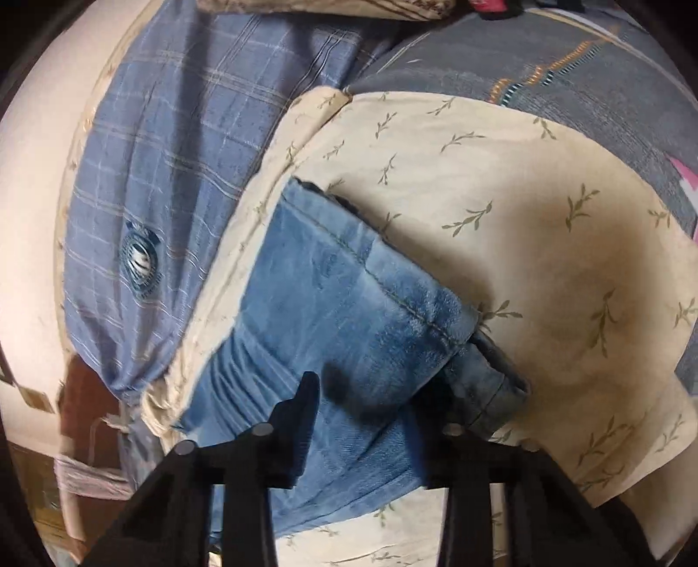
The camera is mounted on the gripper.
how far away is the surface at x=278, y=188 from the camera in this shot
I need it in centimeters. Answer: 26.0 centimeters
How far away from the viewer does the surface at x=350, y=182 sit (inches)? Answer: 7.2 inches
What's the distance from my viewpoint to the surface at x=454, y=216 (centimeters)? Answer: 12.1 centimeters
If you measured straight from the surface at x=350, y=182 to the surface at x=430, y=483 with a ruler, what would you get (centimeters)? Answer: 18.7 centimeters
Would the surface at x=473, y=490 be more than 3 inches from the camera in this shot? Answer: No
